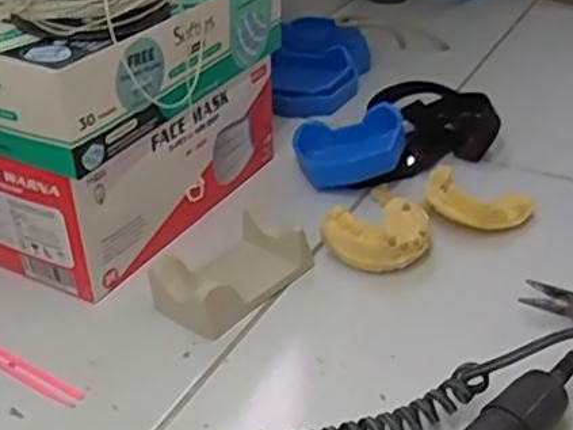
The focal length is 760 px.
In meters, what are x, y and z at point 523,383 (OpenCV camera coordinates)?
(0.111, 0.079, 0.350)

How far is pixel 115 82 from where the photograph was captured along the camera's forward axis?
0.389 m

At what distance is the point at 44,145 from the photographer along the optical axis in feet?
1.263

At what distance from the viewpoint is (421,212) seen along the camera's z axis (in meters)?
0.473

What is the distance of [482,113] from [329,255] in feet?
0.651

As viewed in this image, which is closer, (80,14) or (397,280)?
(80,14)

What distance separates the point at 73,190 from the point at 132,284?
0.246ft

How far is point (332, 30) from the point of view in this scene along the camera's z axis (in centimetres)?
68.5

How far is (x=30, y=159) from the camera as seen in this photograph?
39.4 cm

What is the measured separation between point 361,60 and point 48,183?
0.360m

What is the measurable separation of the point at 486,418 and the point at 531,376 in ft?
0.124

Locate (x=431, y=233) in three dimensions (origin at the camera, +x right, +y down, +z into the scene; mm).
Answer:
(92, 12, 477)

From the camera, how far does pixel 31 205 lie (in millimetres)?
415

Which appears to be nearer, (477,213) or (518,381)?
(518,381)

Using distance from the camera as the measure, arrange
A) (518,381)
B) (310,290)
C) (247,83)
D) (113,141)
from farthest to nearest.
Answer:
(247,83)
(310,290)
(113,141)
(518,381)

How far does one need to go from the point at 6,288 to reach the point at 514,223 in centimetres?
31.4

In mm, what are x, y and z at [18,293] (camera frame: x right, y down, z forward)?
(-155, 45, 446)

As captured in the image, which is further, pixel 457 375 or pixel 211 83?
pixel 211 83

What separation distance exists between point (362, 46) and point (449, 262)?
0.285m

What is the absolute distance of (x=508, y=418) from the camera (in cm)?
32.7

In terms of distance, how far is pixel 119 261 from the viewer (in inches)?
17.46

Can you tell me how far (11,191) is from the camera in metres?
0.418

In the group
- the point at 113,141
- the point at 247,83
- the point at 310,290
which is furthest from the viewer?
the point at 247,83
